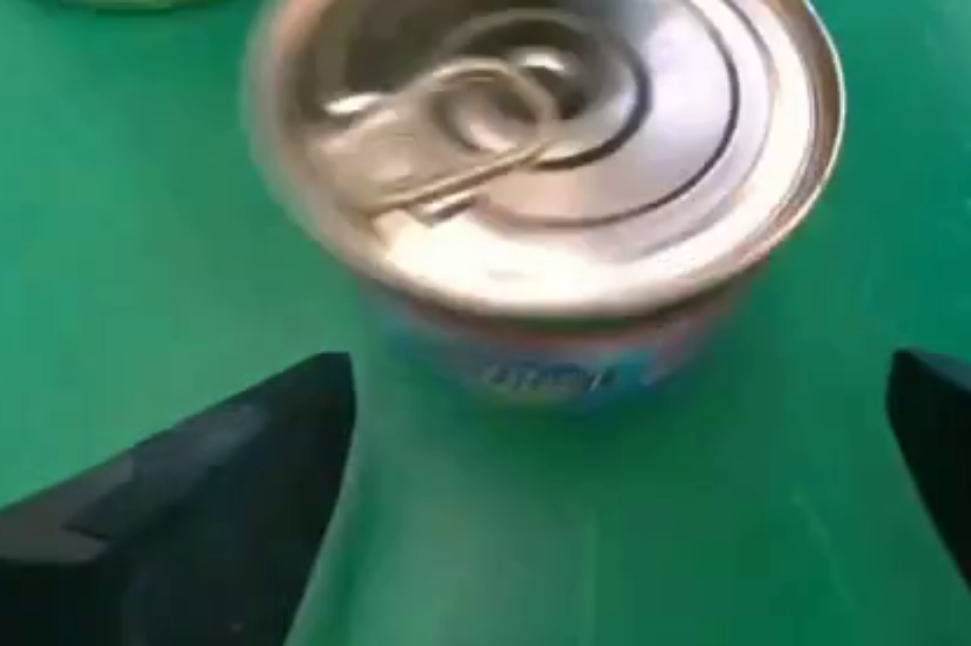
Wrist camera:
What is the distance that the fingertips are from the gold-lidded tin at pixel (x=546, y=125) (centimeters)? Just the number.
3.9
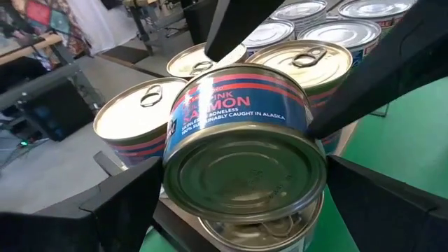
What is the distance that the fingertips are from the blue-and-red salmon tin at pixel (x=244, y=120) (centimeters)? Just the number.
3.4
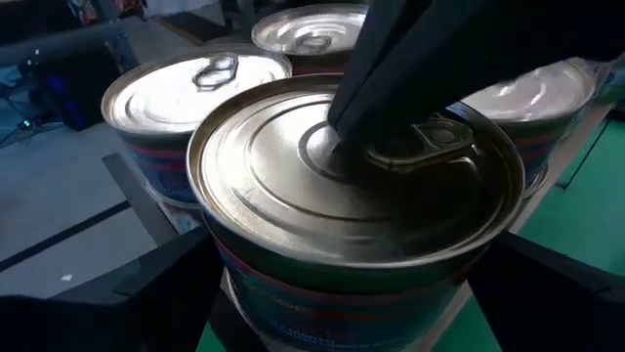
What is the distance that the fingertips are from the gold-lidded tin at pixel (x=352, y=181) (centimeters)? Just the number.
3.2
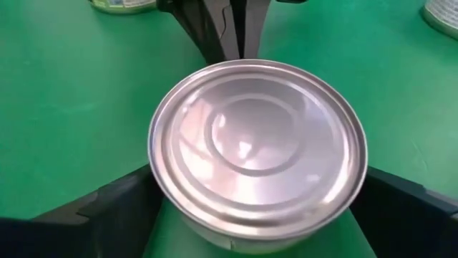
What is the distance that the fingertips are from the tin at pixel (x=258, y=150) (centimeters)? Just the number.
2.8
